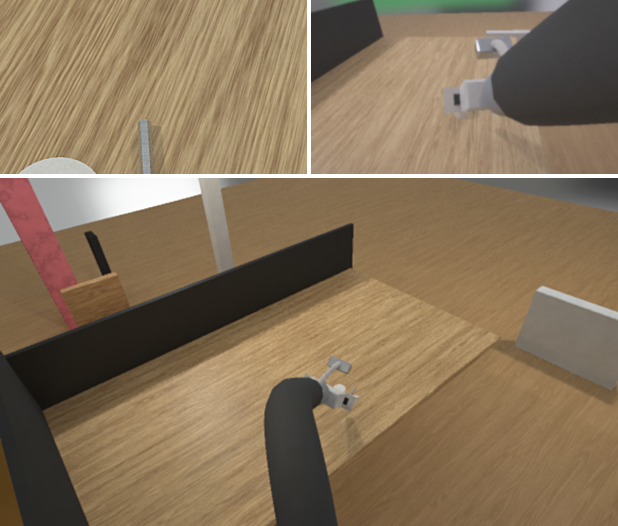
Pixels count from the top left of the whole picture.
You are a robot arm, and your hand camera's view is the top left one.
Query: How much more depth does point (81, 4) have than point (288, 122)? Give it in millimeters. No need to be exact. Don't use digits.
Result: Fifty-four millimetres
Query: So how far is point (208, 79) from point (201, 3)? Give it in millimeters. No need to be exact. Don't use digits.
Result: Fifty-one millimetres
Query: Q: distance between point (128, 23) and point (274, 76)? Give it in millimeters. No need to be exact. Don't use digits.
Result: Eighty millimetres
